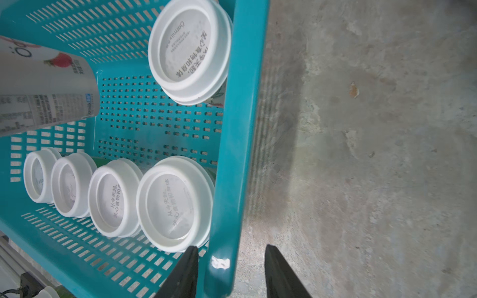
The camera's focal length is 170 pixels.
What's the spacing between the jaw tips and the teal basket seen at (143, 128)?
22.8 centimeters
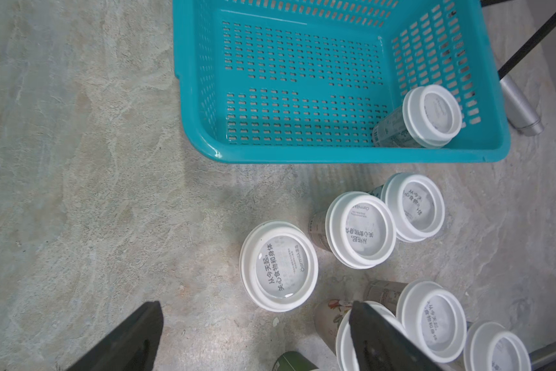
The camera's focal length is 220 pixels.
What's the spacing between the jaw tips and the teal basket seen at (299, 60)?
30.7 centimeters
